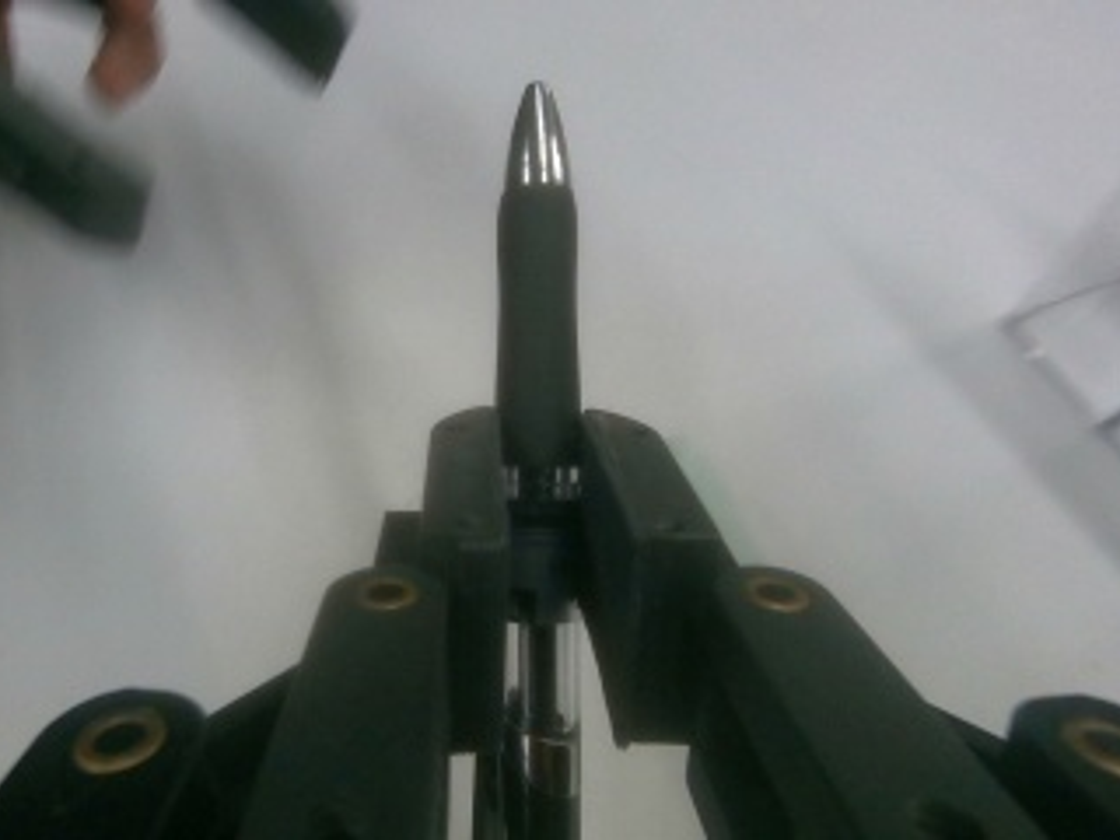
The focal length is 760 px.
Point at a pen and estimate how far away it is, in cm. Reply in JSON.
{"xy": [537, 299], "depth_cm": 8.7}
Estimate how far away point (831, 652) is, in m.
0.061
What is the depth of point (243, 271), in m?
0.251
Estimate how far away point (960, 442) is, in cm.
21.1
